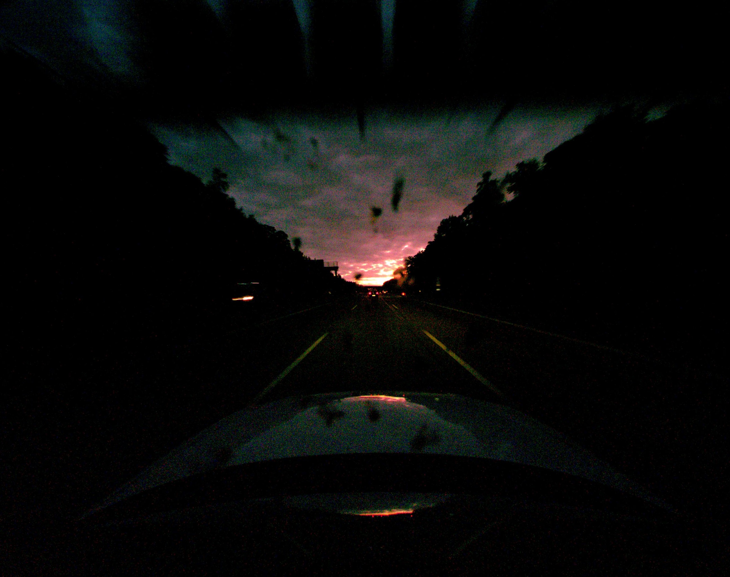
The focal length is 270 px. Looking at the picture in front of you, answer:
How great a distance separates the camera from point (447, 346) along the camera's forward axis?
7.00 metres

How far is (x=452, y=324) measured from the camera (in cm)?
1102

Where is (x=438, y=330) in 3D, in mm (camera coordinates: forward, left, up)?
(9645, -2429, -1507)

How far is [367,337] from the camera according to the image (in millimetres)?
8410

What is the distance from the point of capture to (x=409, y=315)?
15318 mm

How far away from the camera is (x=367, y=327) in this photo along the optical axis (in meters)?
10.9

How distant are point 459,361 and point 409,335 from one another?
10.6 ft

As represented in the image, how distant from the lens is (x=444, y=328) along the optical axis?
396 inches

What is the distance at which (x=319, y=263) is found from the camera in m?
56.4

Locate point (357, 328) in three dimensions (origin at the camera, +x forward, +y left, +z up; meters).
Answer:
(10.35, 0.49, -1.56)

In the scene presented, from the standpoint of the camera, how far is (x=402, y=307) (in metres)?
21.6

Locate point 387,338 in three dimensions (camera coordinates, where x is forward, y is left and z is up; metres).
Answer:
(8.21, -0.53, -1.53)

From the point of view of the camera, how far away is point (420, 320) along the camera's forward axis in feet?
41.4

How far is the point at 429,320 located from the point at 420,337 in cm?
460
